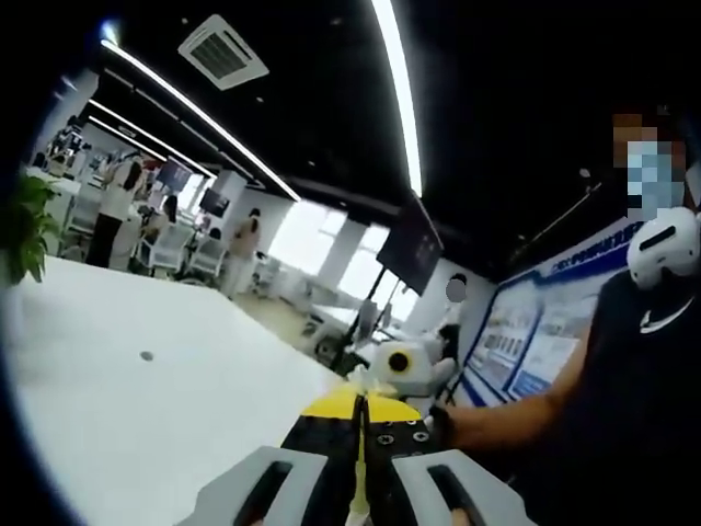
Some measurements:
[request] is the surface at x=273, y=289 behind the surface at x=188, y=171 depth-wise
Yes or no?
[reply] Yes.
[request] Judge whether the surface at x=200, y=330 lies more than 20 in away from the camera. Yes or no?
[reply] Yes.
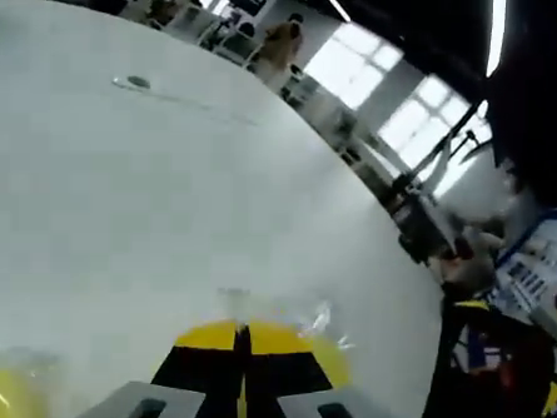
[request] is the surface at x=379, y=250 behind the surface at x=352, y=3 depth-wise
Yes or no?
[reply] No.
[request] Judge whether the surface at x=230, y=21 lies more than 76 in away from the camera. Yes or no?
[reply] Yes.
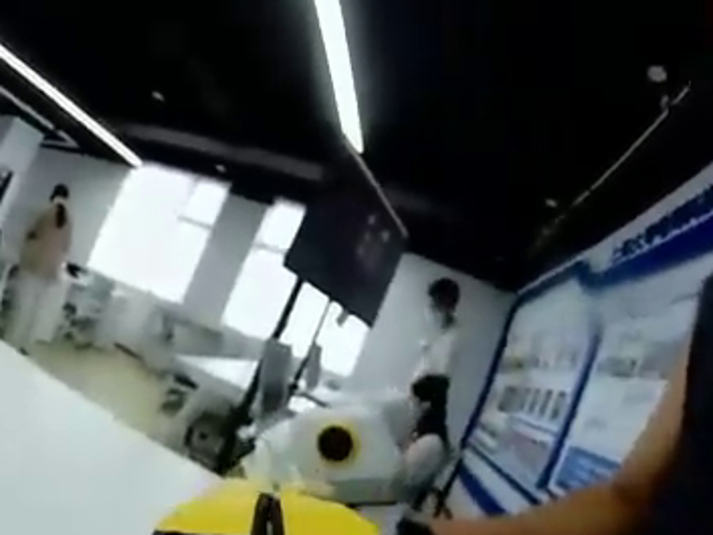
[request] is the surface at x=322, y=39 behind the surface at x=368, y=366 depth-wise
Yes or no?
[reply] No.
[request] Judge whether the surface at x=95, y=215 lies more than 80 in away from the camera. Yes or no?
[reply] Yes.
